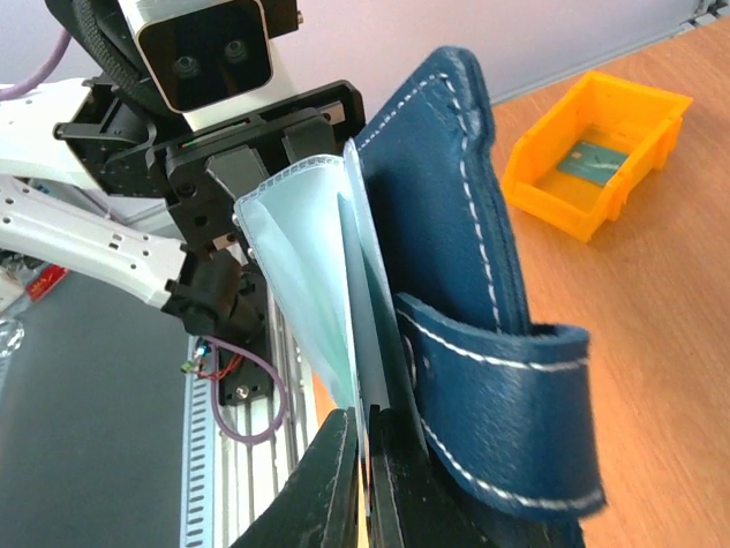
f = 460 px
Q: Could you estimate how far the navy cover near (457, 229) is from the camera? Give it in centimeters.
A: 7.2 cm
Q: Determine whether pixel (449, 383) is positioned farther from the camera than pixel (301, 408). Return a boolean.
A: false
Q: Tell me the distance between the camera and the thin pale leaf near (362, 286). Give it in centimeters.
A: 9.3 cm
